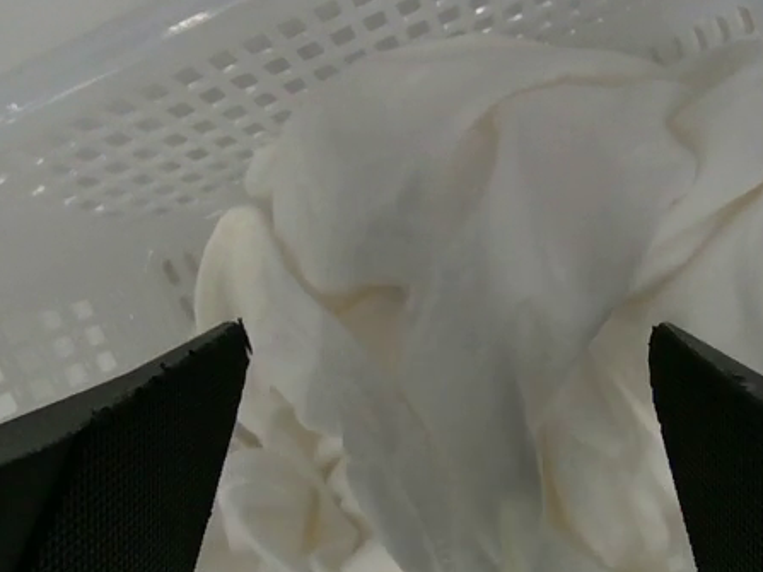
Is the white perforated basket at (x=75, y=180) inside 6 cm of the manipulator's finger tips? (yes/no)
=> No.
